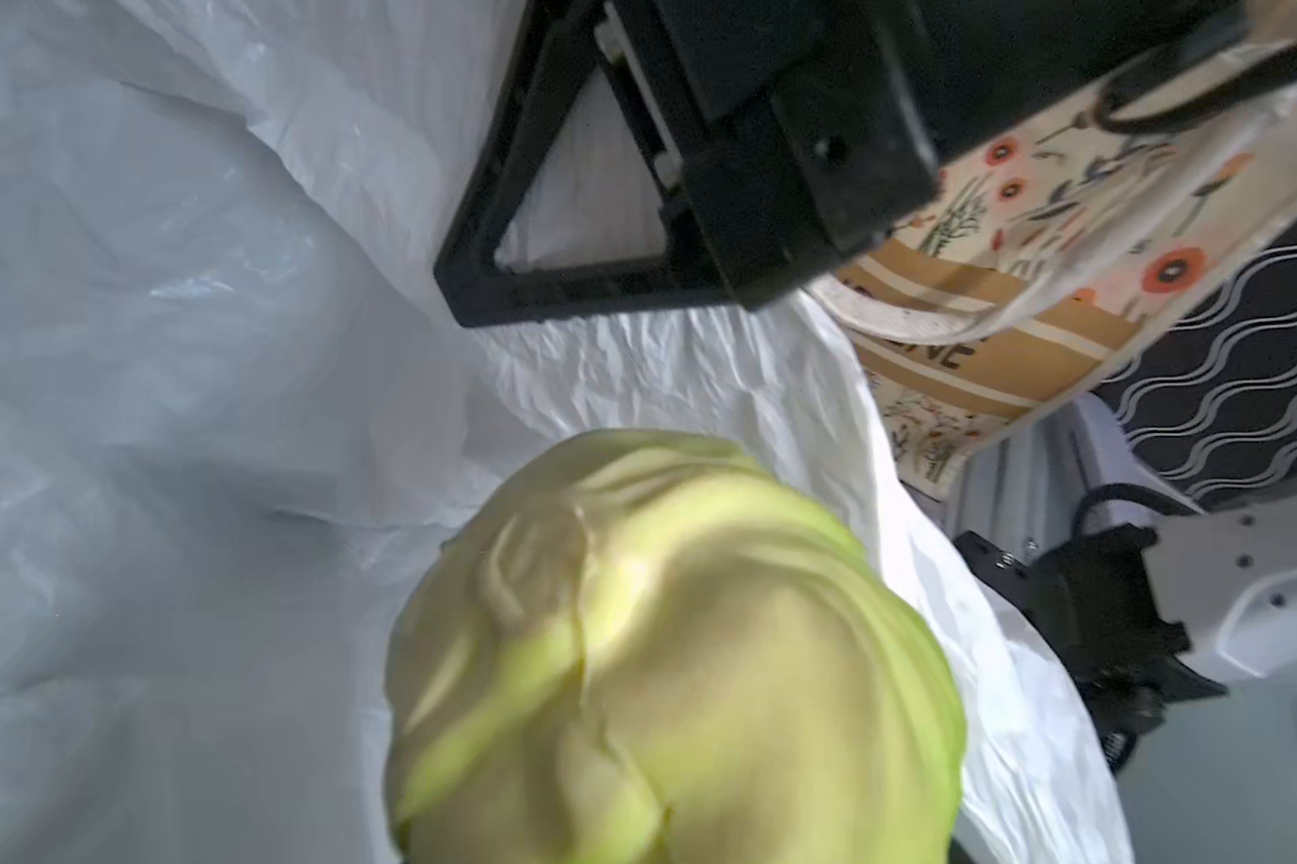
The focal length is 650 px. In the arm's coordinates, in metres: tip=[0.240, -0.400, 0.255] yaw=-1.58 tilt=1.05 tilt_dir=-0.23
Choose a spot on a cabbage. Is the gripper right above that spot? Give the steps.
Cabbage: at (666, 766)
Going straight down, the gripper lands at: (690, 851)
Offset right in the image ≈ -0.017 m
Offset up in the image ≈ 0.005 m
Image right, in the arm's axes = (cos(yaw), sin(yaw)) = (cos(-1.58), sin(-1.58)) = (-0.009, -1.000)
Image up, in the arm's axes = (-sin(yaw), cos(yaw)) = (1.000, -0.009)
Move = offset right * image right + offset up * image up = -0.017 * (-0.009, -1.000) + 0.005 * (1.000, -0.009) = (0.005, 0.017) m
Goal = tip + move = (0.240, -0.400) + (0.005, 0.017) = (0.245, -0.383) m
Distance to move = sqrt(0.005^2 + 0.017^2) = 0.018 m
Lined up (within 0.02 m)? 0.018 < 0.02, so yes
